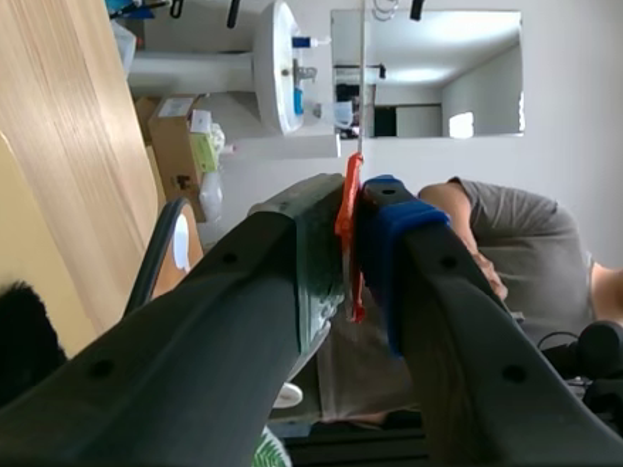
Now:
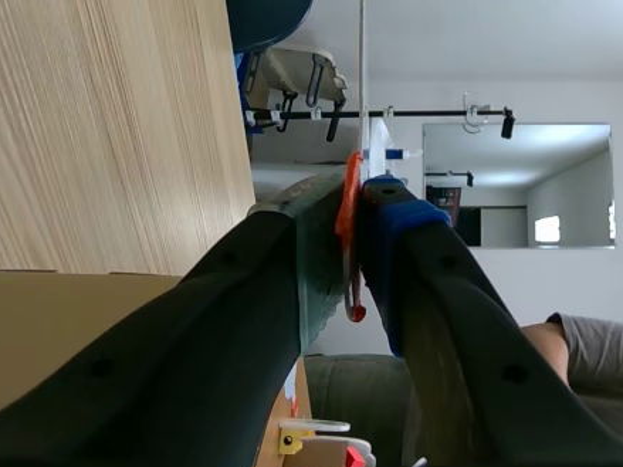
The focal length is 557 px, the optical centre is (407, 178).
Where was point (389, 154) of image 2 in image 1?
[296, 41]
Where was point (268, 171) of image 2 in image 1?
[164, 60]
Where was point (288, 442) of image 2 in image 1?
hidden
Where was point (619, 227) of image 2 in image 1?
[527, 118]
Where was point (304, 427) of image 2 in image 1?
hidden
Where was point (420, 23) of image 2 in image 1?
out of view
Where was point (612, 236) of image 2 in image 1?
[521, 128]
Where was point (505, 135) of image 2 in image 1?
[414, 17]
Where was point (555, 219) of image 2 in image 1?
[469, 115]
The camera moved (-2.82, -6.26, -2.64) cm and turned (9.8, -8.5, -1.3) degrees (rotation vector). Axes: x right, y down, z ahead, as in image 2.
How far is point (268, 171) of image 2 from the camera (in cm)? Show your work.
Same point in image 1: (164, 60)
Lens distortion: small
Corrected for the turn = (164, 60) rotated by (-9.8, 8.5, 1.3) degrees = (263, 156)
Disparity in y = 156 - 171 = -15 px
Pixels from centre = 156 - 178 = -22 px
Depth = (focal length × move down - pixels from centre × move ahead) / disparity = (557 × (-6.26) - (-22) × (-2.64)) / (-15) = (-3486.82 - 58.08) / (-15) = -3544.9 / (-15) = 236.3 cm
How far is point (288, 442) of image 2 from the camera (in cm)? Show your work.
Same point in image 1: hidden, so can't triangulate
Estimated depth ≈ 69.3 cm
